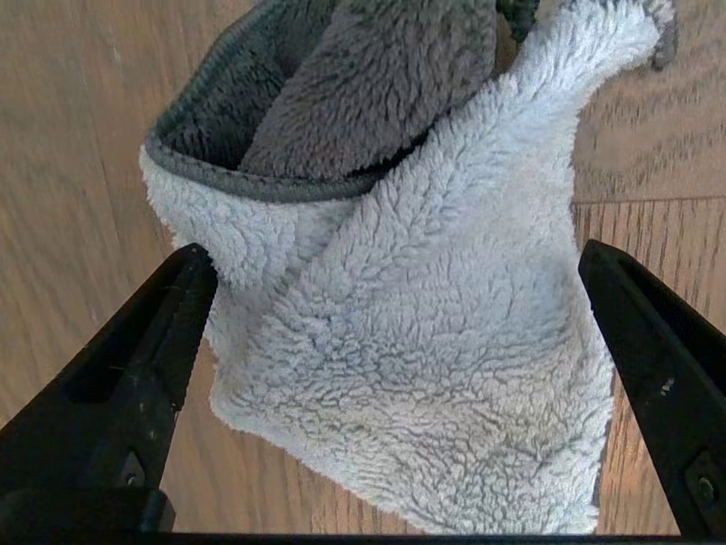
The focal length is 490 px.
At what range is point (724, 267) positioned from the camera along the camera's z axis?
0.454 feet

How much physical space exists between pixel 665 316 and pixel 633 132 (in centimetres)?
5.7

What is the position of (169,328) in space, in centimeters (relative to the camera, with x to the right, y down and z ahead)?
(-3.6, 1.0, 9.0)

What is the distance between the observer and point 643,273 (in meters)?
0.107

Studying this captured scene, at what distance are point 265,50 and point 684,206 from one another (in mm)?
116

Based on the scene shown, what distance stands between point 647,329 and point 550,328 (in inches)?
1.17

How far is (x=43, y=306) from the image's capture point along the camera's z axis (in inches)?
6.46

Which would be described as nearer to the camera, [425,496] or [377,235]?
[377,235]

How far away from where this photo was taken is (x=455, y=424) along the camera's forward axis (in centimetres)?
12.5

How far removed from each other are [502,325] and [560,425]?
0.102 feet

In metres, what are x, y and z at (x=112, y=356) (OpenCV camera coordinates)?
(-0.043, 0.014, 0.084)

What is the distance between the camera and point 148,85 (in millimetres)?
136

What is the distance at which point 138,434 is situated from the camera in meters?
0.077

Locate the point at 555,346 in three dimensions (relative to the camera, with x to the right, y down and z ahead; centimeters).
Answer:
(4.8, 1.9, 12.4)

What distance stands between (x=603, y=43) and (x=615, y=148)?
0.044 meters

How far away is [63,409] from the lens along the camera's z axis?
72mm

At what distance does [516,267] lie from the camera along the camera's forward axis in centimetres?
11.7

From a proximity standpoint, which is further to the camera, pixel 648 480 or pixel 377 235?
pixel 648 480

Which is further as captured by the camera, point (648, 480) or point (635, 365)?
point (648, 480)

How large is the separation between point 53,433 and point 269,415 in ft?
0.199

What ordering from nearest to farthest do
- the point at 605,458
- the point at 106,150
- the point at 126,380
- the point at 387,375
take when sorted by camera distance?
the point at 126,380 < the point at 387,375 < the point at 106,150 < the point at 605,458

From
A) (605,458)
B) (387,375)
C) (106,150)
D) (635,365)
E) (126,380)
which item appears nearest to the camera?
(126,380)

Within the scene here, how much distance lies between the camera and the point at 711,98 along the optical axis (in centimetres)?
12.5
